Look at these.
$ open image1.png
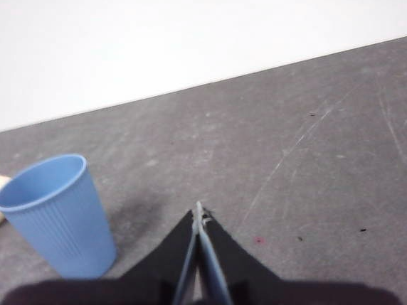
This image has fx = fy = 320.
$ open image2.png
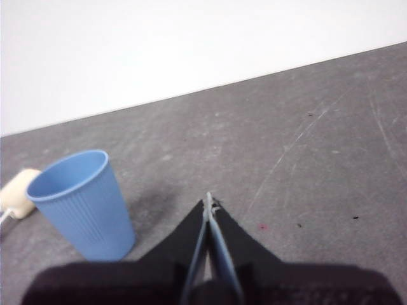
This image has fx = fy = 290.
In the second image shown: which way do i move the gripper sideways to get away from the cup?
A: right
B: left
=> A
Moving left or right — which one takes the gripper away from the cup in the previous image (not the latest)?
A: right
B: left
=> A
